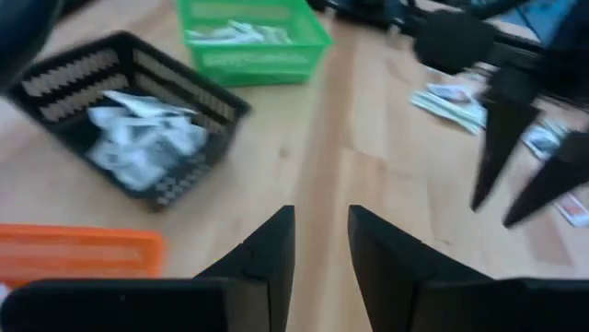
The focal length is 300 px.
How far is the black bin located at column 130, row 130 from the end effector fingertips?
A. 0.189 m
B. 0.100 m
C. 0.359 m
A.

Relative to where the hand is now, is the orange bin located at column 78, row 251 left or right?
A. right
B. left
B.

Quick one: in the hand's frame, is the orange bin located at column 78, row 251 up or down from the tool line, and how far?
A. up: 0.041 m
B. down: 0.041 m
B.

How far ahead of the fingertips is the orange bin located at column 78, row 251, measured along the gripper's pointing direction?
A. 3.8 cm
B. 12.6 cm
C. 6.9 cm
A.

